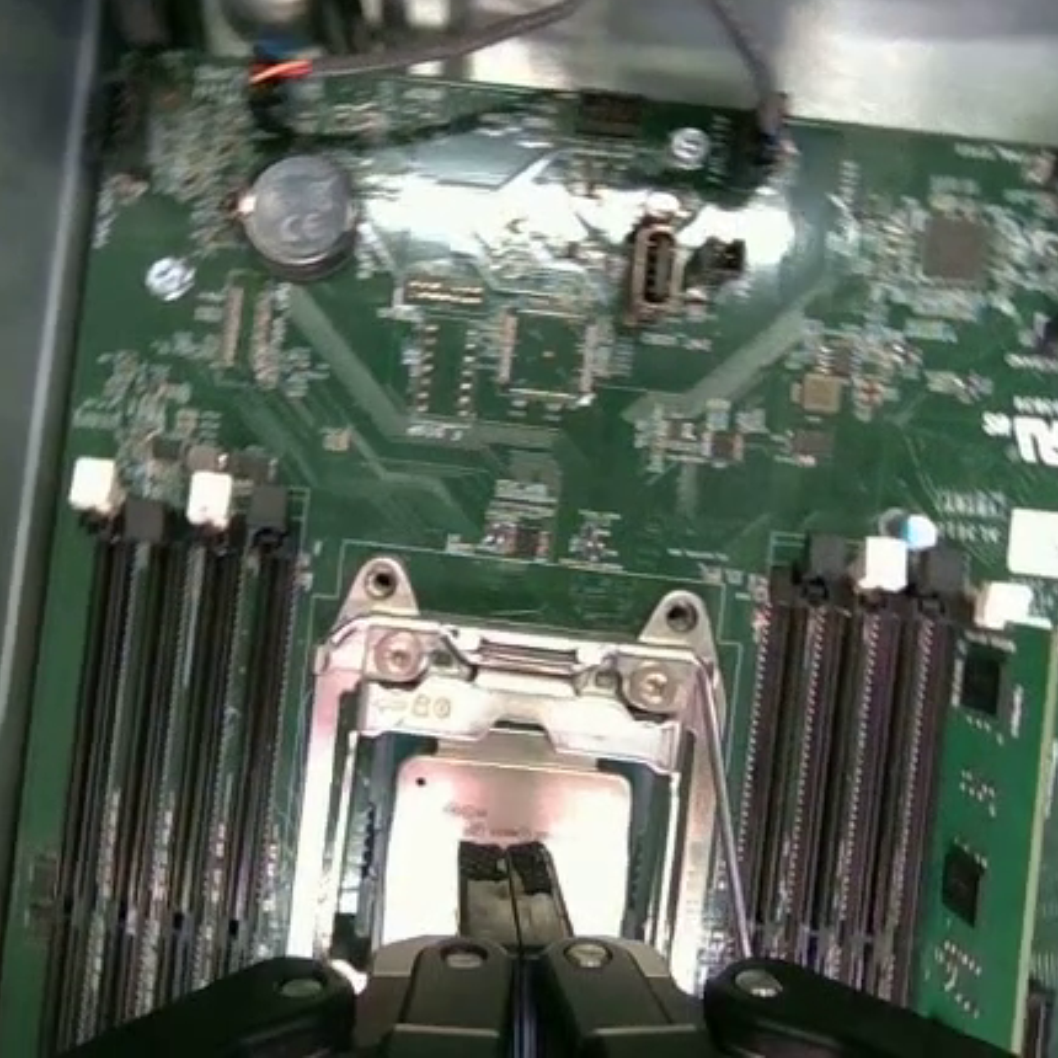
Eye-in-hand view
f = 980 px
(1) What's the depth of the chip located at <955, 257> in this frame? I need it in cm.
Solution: 18 cm
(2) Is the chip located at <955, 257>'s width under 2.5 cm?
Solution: yes
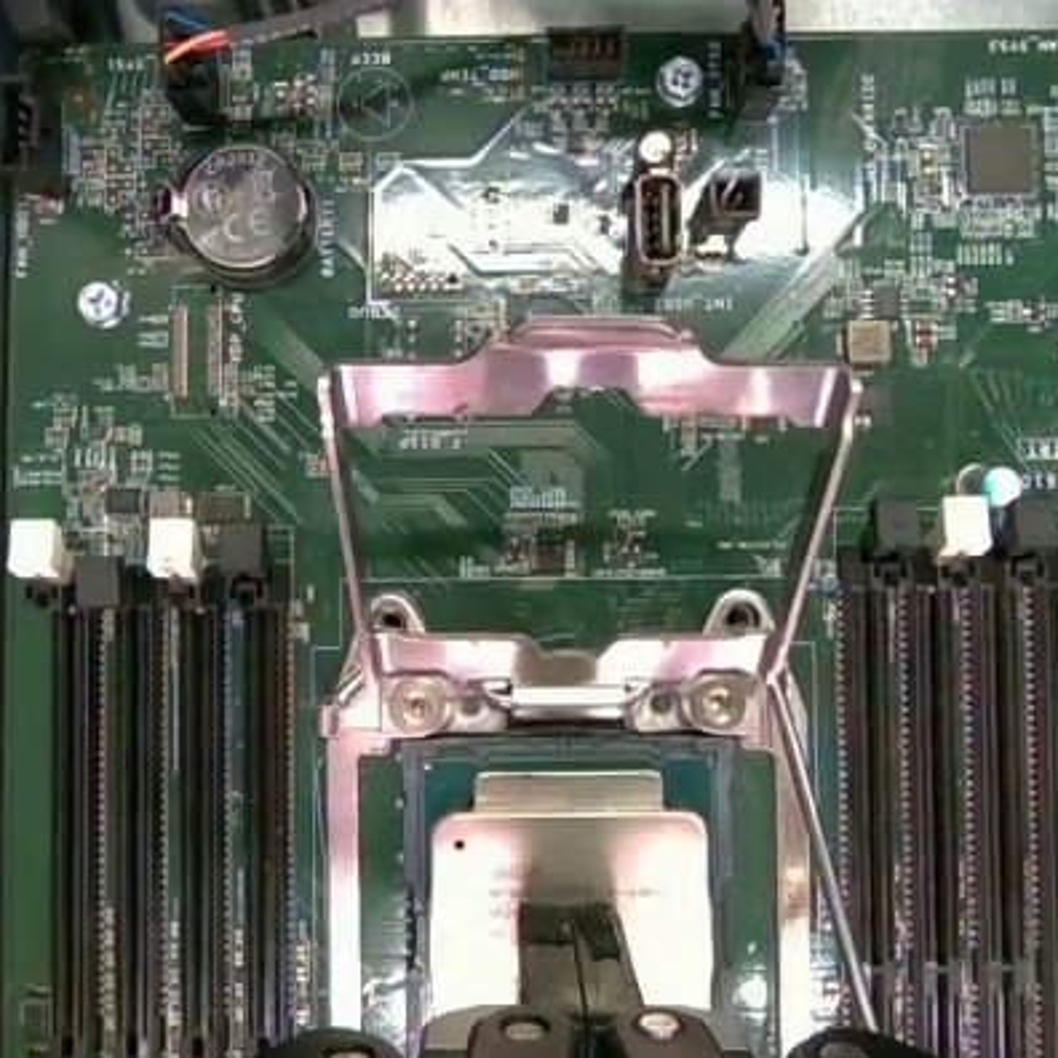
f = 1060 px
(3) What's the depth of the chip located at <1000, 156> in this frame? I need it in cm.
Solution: 17 cm
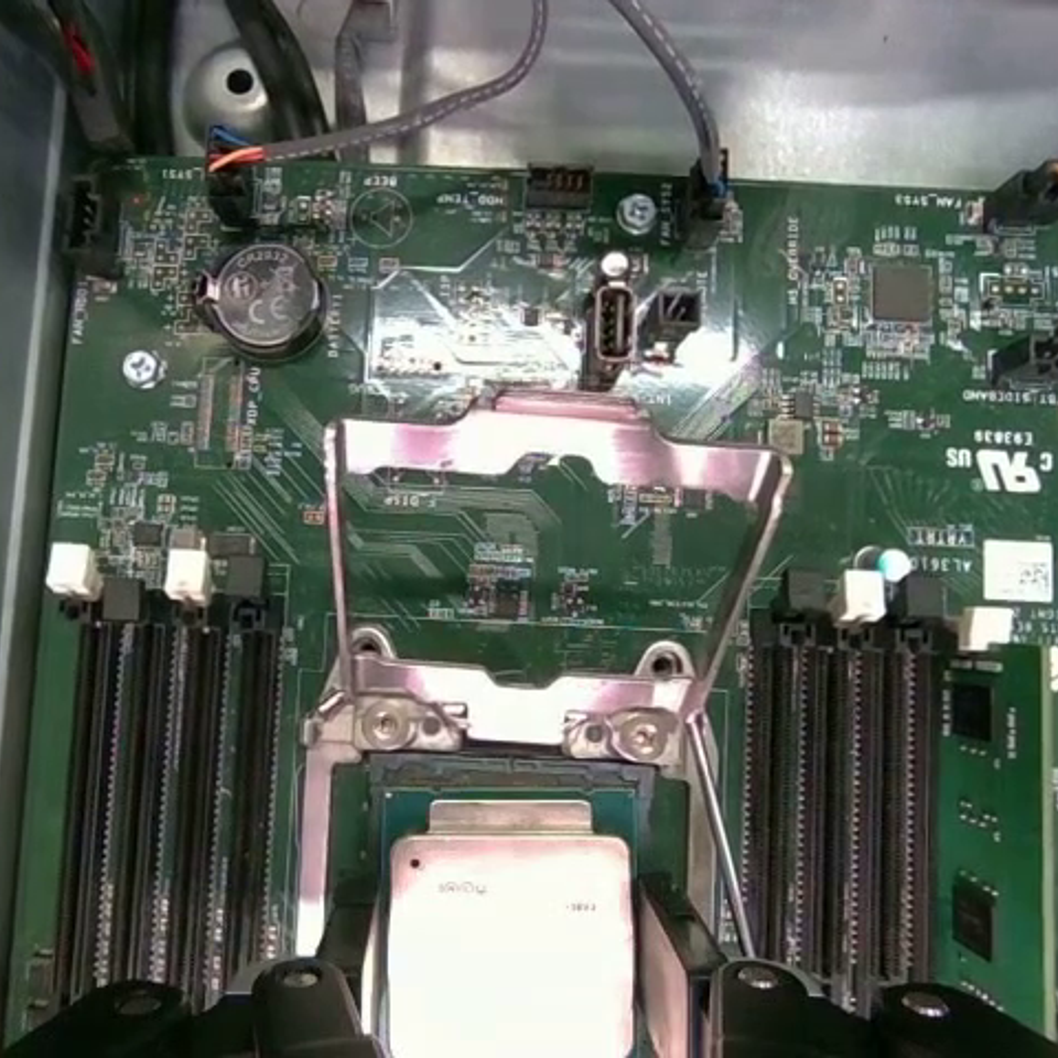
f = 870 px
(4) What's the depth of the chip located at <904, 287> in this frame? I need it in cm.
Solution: 17 cm
